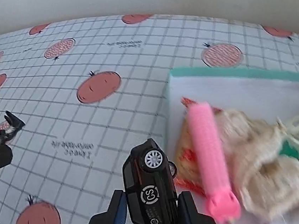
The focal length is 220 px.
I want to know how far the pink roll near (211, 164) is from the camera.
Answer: Estimated at 17.5 centimetres.
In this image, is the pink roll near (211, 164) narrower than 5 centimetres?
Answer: yep
